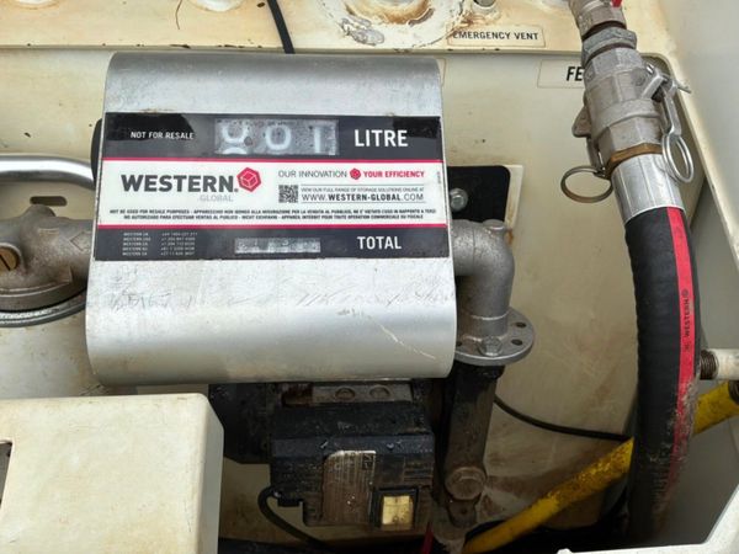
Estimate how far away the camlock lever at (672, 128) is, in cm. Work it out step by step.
Edges: (666, 73), (674, 179)
Real size ≈ 7.5 cm
Size in pixels = sqrt((674 - 666)^2 + (179 - 73)^2) = 106 px
Focal length ≈ 600 px
Depth = focal length * real size / size in pixels = 600 * 7.5 / 106 = 42.5 cm
